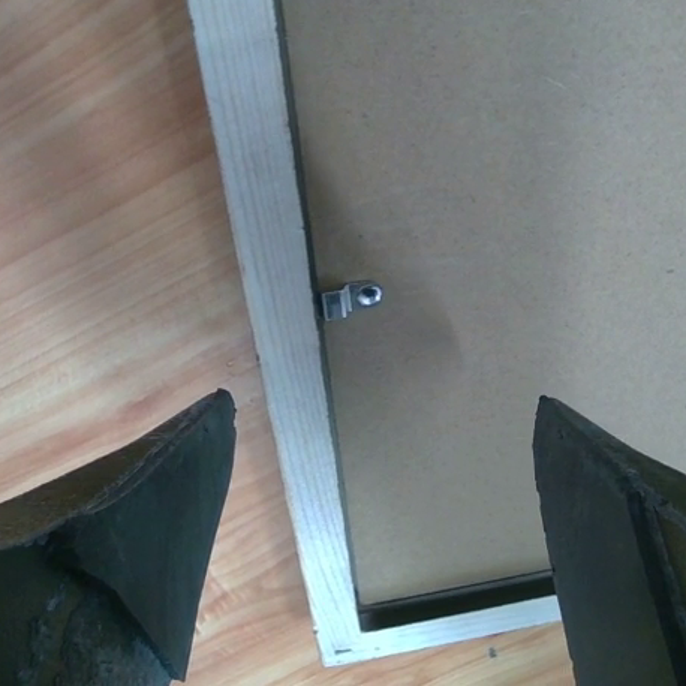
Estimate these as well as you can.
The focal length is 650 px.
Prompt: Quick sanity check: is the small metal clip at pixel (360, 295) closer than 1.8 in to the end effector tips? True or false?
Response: true

